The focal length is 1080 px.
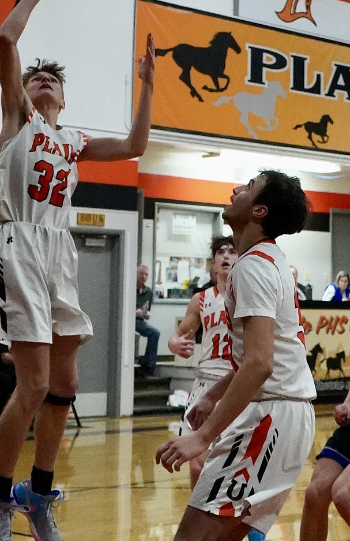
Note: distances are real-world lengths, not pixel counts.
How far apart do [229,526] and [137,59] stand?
10045mm

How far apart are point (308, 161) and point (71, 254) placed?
11.8 m

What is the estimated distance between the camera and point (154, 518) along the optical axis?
7.36 metres

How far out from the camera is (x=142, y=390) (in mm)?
14340

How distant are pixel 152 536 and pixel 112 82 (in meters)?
7.42

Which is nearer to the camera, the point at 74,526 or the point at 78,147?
the point at 78,147

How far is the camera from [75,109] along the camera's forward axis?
12737 mm

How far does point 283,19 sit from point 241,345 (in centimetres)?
1180

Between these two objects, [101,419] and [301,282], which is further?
[301,282]

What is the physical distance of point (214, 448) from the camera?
373cm

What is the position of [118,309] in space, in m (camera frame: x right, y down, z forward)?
(-0.69, 0.47, 13.47)

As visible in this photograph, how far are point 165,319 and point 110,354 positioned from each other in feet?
10.3

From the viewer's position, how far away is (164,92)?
44.1 feet

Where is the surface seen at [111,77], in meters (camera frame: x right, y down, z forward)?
(-0.77, -2.33, 13.06)

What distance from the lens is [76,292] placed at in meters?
4.37

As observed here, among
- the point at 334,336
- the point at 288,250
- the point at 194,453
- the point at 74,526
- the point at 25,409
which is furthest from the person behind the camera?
the point at 288,250

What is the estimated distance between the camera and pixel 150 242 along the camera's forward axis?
16.2 meters

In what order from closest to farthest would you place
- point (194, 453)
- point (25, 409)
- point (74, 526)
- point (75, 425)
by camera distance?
1. point (194, 453)
2. point (25, 409)
3. point (74, 526)
4. point (75, 425)

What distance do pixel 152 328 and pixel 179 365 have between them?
2.07ft

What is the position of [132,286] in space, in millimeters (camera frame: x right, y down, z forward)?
(-523, 199, 13593)

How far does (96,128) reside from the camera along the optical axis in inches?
510

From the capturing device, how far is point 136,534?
6.85 meters

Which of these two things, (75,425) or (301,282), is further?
(301,282)
